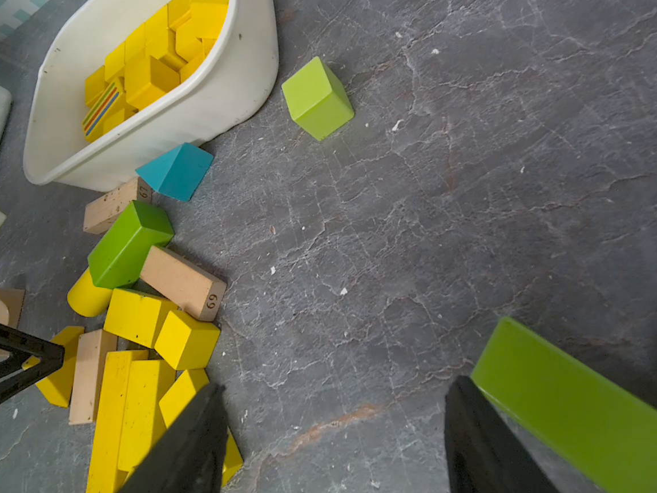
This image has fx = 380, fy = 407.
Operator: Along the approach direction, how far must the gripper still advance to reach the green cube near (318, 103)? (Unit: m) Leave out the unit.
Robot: 0.161
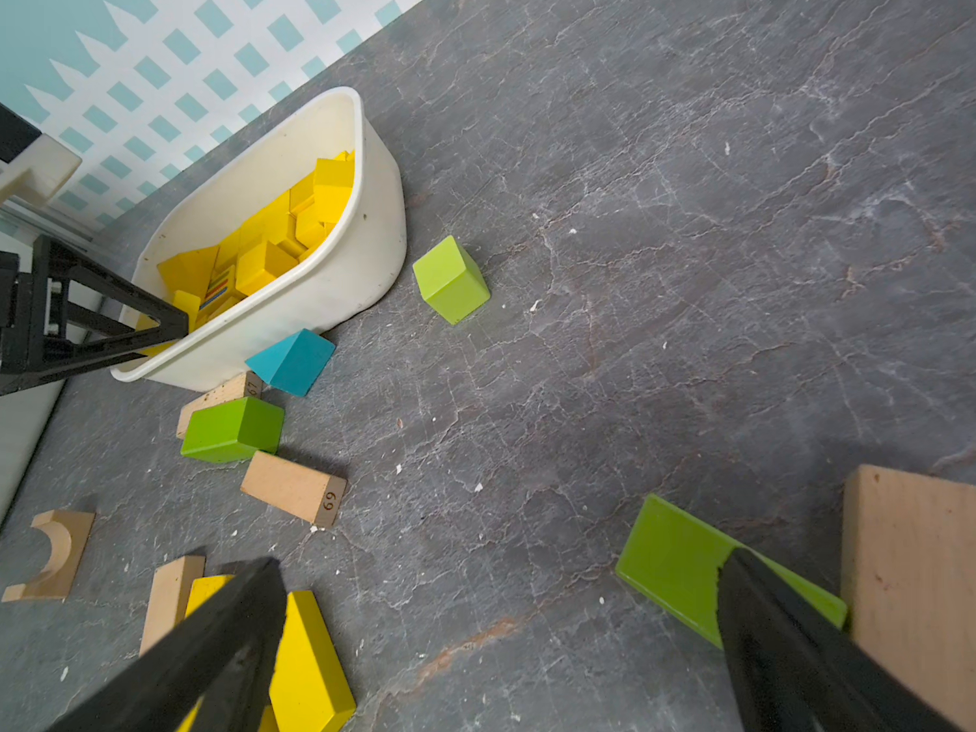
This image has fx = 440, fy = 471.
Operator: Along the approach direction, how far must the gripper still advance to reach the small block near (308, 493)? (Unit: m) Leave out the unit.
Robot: 0.124
